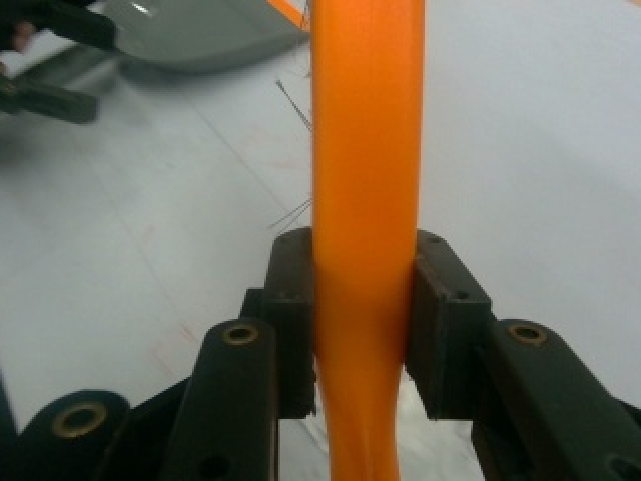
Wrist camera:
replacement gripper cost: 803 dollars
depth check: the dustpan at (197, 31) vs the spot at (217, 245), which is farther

The dustpan at (197, 31)

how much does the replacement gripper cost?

it costs 803 dollars.

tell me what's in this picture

a dark gripper is holding a long orange handle with some bristles by it over a pale surface, with a grey dustpan-like object and another dark gripper at the top left.

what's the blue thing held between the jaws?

it's orange, not blue; looks like a brush handle

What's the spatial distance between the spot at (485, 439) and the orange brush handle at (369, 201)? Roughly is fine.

2 inches

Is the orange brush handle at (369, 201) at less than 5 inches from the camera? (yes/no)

Yes

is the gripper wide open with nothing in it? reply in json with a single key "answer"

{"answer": "no"}

